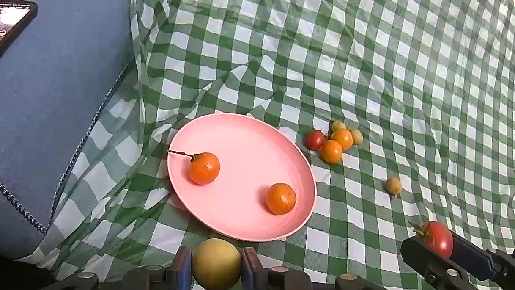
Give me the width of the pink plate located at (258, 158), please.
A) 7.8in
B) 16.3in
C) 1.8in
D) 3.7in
A) 7.8in

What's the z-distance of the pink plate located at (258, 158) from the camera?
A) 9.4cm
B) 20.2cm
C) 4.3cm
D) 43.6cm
D) 43.6cm

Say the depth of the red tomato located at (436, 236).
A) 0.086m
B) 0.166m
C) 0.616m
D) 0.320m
B) 0.166m

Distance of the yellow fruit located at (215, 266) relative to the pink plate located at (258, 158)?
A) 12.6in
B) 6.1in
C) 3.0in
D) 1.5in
A) 12.6in

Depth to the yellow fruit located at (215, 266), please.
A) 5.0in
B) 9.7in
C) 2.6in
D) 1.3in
A) 5.0in

